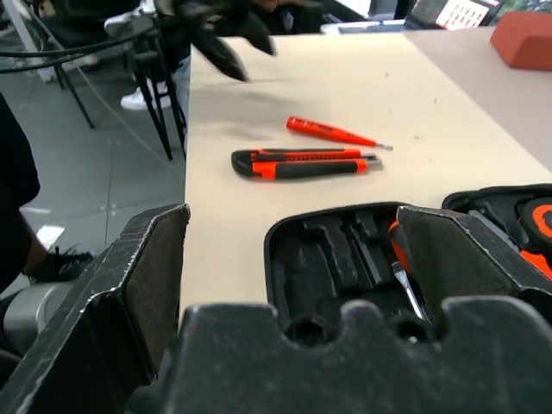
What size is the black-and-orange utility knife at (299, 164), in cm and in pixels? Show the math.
Actual size ≈ 15.3 cm
Endpoints: (232, 165), (381, 163)
Size in the image = √((381 − 232)² + (165 − 163)²) = 149 px
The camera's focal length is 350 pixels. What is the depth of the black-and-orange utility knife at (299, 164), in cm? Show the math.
Depth = focal length × actual size / size in the image = 350 × 15.3 / 149 = 35.9 cm
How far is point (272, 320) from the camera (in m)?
0.049
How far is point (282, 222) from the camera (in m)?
0.261
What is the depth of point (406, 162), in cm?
35.8
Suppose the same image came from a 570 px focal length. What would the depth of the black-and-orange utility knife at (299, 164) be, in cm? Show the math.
Depth = focal length × actual size / size in the image = 570 × 15.3 / 149 = 58.5 cm
